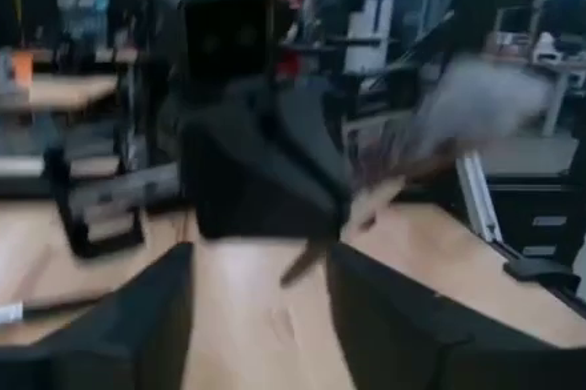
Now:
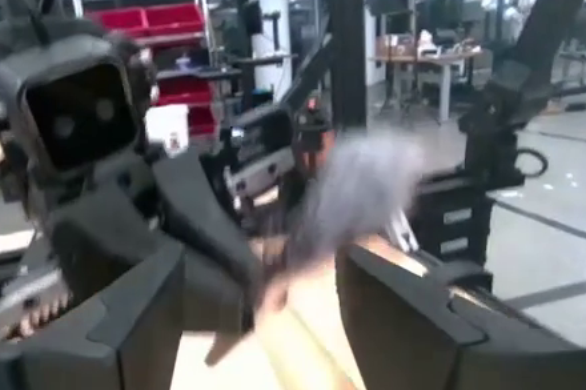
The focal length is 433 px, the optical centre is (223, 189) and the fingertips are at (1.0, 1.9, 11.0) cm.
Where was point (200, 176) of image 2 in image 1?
[318, 112]
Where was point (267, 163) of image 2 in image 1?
[385, 119]
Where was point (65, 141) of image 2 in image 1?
[209, 57]
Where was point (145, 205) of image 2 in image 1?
[266, 130]
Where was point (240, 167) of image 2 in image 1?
[357, 117]
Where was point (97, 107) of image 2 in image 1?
[241, 33]
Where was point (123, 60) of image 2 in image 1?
out of view
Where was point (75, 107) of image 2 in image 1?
[222, 29]
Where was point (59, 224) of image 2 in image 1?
[189, 124]
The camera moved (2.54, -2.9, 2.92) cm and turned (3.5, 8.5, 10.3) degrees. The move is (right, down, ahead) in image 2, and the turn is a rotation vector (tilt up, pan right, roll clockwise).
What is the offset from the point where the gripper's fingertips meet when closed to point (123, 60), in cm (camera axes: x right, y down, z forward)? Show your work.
Same point in image 1: out of view, so can't triangulate
Depth ≈ 19.1 cm
Right of the camera = (x − centre x) × depth ÷ focal length = (123 − 223) × 19.1 ÷ 433 = -4.4 cm
Down from the camera = (y − centre y) × depth ÷ focal length = (60 − 189) × 19.1 ÷ 433 = -5.7 cm
From the fingertips = (right, down, depth) − fingertips = (-4.4, -5.7, 19.1) − (1.0, 1.9, 11.0) = (-5.4, -7.6, 8.1) cm
Would the fingertips close on that exact spot? no
